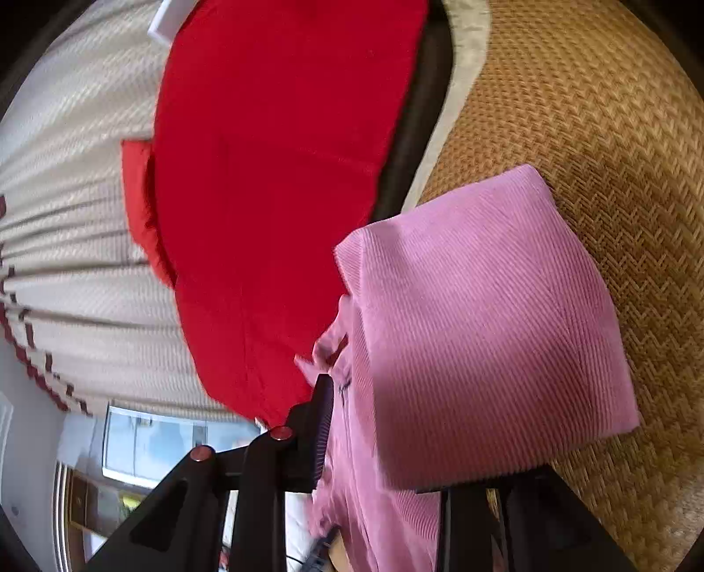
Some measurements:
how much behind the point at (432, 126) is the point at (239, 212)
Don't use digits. one hundred seventy-three millimetres
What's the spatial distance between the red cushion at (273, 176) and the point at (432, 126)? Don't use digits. two hundred twenty-nine millimetres
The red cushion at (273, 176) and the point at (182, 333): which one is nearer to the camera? the red cushion at (273, 176)
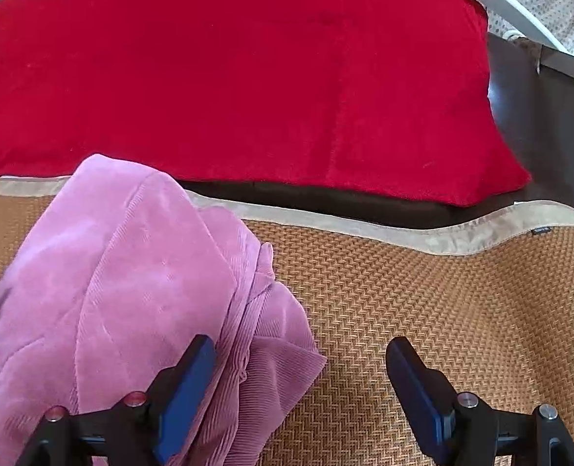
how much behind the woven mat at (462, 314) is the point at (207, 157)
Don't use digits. one hundred one millimetres
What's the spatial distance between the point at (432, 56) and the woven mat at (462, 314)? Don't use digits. four hundred fourteen millimetres
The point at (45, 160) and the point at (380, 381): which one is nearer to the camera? the point at (380, 381)
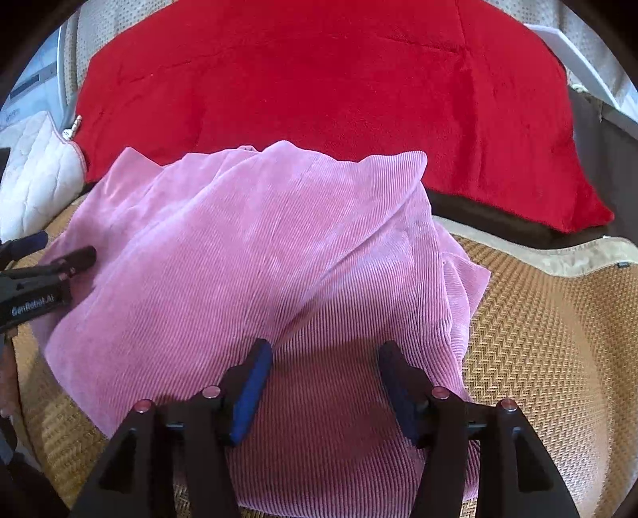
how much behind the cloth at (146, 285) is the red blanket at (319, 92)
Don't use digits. one hundred fifty-three millimetres
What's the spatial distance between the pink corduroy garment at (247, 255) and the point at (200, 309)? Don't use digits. forty-three millimetres
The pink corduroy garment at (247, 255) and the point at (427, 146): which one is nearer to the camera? the pink corduroy garment at (247, 255)
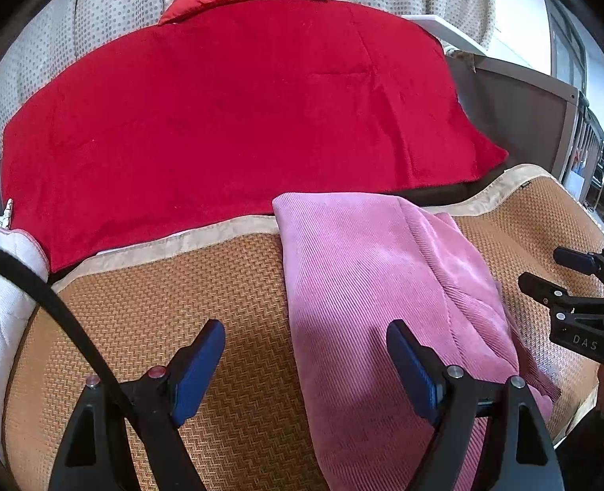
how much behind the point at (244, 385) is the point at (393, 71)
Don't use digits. two hundred twenty-four millimetres
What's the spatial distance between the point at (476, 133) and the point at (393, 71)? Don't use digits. three hundred one millimetres
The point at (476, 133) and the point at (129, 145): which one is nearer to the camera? the point at (129, 145)
